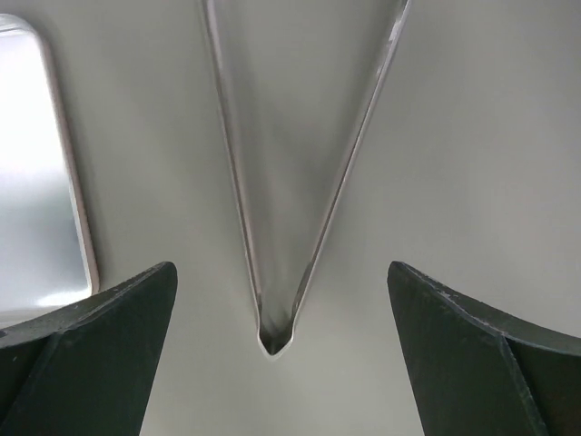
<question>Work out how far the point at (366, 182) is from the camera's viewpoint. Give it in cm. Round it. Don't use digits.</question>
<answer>twenty-two centimetres</answer>
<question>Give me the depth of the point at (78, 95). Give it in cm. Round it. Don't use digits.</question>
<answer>twenty-two centimetres</answer>
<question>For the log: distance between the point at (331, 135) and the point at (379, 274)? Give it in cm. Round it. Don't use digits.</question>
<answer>nine centimetres</answer>
